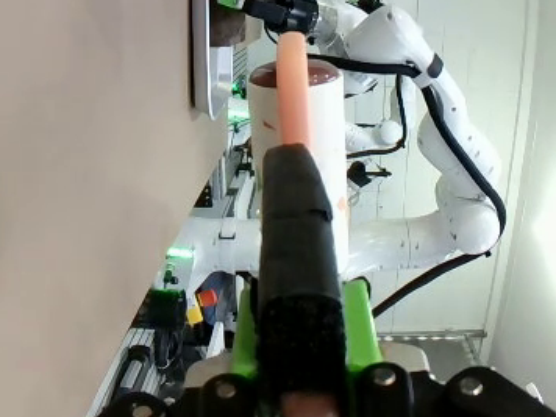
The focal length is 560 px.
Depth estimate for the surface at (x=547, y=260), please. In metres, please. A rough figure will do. roughly 3.46m
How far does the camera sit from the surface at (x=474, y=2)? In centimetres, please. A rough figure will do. roughly 386cm
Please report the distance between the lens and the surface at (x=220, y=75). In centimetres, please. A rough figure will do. roughly 108cm
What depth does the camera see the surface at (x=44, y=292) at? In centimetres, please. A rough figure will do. roughly 36cm
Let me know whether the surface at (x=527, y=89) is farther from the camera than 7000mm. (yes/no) no
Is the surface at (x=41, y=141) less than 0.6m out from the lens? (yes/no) yes
